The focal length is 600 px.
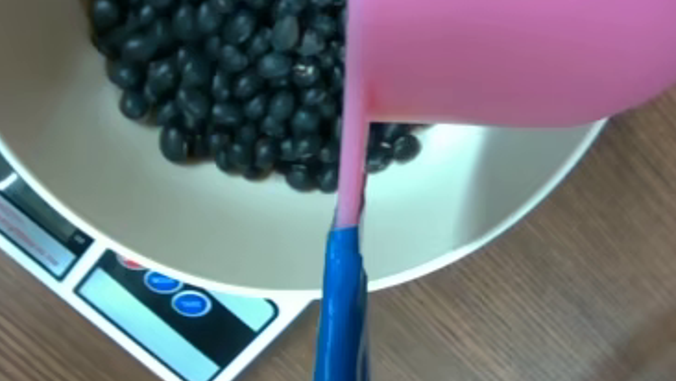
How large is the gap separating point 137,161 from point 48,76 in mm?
34

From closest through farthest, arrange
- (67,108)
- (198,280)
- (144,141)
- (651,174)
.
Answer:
(198,280) → (67,108) → (144,141) → (651,174)

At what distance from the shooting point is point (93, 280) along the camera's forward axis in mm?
239

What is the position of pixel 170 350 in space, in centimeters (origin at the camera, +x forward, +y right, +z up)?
(24.4, -7.0, -6.7)

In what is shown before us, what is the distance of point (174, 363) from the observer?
246 mm

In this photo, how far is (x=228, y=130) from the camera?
0.632ft

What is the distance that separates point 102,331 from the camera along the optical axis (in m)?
0.262

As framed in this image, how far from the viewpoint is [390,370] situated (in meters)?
0.266

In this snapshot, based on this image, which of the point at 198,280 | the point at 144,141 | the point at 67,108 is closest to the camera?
the point at 198,280

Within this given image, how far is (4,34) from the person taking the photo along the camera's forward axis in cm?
15.5

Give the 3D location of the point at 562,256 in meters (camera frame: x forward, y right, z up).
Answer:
(0.256, 0.096, -0.028)

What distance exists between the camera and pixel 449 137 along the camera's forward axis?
0.196 m

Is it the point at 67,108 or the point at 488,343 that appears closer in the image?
the point at 67,108

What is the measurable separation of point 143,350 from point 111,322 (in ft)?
0.057

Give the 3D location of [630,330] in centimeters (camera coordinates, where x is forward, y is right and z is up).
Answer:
(26.2, 12.9, -6.2)

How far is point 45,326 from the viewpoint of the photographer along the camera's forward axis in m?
0.261

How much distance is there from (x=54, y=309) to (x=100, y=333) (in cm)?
2.3

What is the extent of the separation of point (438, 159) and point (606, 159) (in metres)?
0.096

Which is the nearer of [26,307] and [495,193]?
[495,193]

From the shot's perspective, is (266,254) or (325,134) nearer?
(266,254)

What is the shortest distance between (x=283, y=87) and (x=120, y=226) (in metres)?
0.065

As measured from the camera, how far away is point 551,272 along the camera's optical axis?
0.844 feet

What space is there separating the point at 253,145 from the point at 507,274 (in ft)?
0.425
